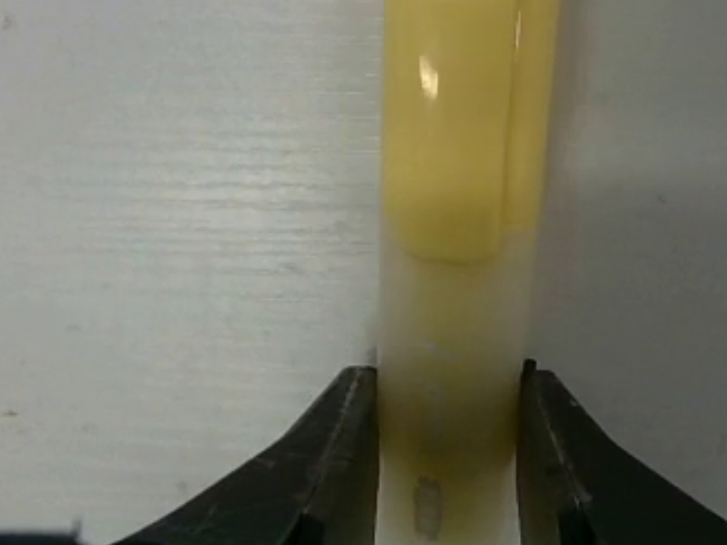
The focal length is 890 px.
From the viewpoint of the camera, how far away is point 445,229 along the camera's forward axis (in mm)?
124

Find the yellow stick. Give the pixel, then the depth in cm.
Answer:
(467,70), 11.7 cm

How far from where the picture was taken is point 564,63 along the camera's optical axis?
0.429 feet

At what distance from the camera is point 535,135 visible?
0.121 metres

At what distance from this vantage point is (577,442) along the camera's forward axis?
10.5 centimetres

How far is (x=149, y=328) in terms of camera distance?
161 mm

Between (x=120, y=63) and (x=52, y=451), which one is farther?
(x=52, y=451)

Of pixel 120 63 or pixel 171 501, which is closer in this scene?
pixel 120 63

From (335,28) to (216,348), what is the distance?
60 mm

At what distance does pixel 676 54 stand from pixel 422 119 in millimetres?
40

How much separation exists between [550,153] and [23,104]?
8.7cm

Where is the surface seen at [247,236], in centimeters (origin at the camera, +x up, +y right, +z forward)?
(0.6, -1.9, 15.1)

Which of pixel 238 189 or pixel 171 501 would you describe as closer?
pixel 238 189

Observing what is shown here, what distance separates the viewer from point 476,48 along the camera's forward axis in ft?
0.380

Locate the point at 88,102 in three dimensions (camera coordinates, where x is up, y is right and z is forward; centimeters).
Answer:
(2.8, -4.4, 14.8)

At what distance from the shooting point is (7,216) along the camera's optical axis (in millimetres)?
159

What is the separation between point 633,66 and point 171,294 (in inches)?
3.40

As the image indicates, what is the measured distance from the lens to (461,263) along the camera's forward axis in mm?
126
